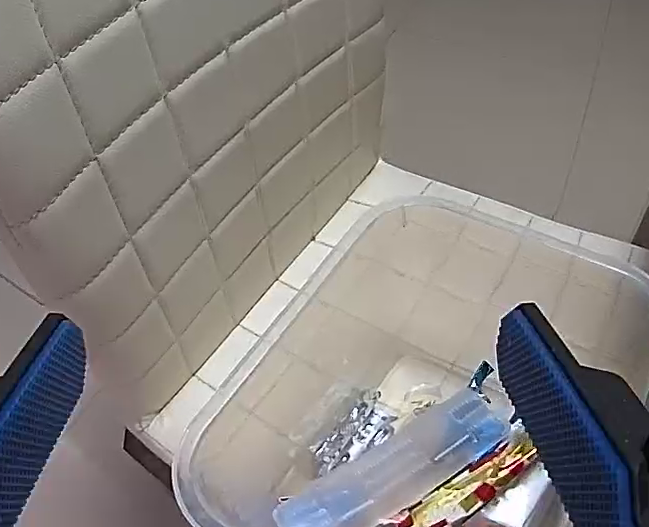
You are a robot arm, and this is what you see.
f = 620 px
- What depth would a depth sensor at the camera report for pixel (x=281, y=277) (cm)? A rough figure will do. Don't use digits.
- fifty-nine centimetres
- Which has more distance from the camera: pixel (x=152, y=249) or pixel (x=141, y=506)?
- pixel (x=141, y=506)
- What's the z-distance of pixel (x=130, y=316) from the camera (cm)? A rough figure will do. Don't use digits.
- forty centimetres
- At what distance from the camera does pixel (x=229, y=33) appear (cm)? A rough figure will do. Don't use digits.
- thirty-eight centimetres
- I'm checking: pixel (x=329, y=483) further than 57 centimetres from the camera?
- nope
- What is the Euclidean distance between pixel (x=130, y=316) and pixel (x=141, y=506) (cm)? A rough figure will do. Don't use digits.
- fifty-eight centimetres
